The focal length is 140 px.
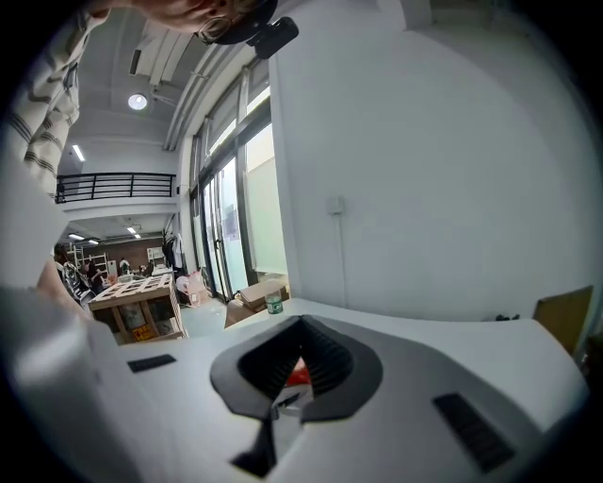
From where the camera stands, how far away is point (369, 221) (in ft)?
1.989

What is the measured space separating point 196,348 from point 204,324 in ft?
6.525

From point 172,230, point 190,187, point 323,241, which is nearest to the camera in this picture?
point 323,241

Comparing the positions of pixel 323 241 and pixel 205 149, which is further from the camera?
pixel 205 149

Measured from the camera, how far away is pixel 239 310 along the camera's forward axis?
836 millimetres

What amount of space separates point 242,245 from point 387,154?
5.496 feet

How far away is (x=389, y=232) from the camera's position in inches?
21.98

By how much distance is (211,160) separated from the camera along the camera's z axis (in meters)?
1.969

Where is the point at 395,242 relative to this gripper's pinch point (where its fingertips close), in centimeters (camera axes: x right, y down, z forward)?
(40.0, -4.9, 44.1)

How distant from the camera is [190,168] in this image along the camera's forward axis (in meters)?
2.976

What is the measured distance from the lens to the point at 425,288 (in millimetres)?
473

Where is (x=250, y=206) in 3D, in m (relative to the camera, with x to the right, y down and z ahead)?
(-0.648, -0.439, 1.652)

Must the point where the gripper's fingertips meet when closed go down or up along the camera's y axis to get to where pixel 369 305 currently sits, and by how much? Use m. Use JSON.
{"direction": "down", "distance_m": 0.257}

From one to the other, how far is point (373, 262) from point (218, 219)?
2281mm

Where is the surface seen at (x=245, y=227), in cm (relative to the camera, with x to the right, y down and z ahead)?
(-70.9, -17.4, 167.1)

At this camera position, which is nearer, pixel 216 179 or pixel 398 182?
pixel 398 182

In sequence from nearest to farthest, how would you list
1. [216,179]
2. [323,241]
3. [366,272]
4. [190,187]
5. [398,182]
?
[398,182]
[366,272]
[323,241]
[216,179]
[190,187]

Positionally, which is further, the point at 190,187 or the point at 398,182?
the point at 190,187

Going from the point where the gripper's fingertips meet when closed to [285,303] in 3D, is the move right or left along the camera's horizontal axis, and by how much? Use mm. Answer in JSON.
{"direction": "left", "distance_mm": 98}

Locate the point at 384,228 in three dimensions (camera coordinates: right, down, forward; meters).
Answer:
(0.355, -0.058, 0.569)

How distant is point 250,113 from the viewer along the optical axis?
1.356 meters

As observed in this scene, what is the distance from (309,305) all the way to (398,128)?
967mm

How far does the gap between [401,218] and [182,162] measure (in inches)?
184.44

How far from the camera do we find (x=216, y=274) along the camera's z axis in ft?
8.149

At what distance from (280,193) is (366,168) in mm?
527

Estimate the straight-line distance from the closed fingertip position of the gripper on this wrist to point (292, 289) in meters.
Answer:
0.822

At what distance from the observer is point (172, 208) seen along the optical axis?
131.58 inches
